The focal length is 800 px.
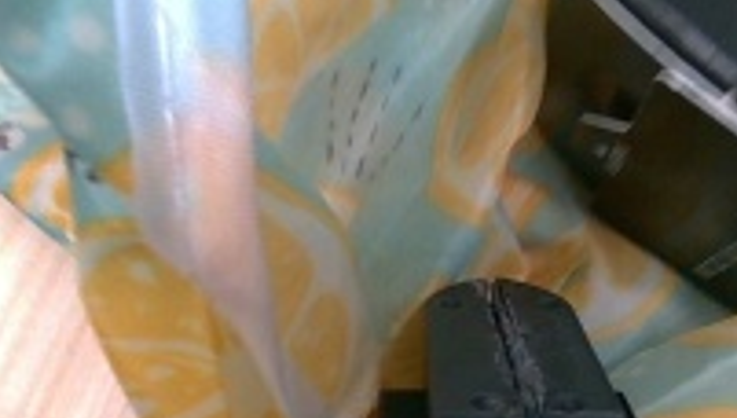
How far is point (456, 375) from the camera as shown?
0.265 feet

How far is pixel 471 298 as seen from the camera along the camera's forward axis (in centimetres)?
9.7

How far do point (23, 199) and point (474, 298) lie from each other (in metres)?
0.08

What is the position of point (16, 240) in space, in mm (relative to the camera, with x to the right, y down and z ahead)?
(-63, 6, 146)

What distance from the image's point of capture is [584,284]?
10.7cm

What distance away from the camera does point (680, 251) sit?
103 mm

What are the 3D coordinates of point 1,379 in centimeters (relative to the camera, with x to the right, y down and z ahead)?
(-6.4, 3.0, 14.0)

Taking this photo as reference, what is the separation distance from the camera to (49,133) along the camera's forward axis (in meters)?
0.14

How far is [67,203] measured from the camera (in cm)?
12.9

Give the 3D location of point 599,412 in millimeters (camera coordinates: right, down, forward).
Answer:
(22, 19, 73)

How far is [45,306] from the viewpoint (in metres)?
0.14

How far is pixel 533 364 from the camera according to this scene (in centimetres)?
8.2

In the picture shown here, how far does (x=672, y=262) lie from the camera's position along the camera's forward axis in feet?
0.35

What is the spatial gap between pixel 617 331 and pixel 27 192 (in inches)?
3.64
